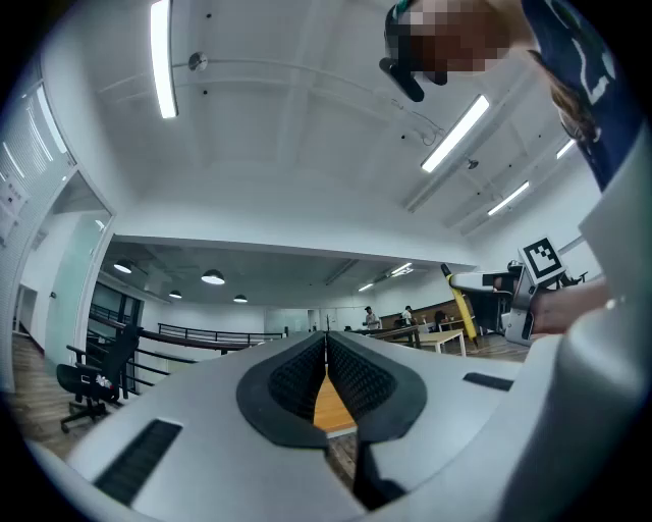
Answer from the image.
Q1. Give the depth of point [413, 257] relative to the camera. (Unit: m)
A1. 2.73 meters.

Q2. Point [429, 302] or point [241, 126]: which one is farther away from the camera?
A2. Point [429, 302].

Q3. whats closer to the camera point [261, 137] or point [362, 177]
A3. Point [261, 137].

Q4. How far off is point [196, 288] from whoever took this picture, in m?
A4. 5.86 meters.

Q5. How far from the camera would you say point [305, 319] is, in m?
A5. 7.14 meters.

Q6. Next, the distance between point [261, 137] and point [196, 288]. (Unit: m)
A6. 7.14 meters.

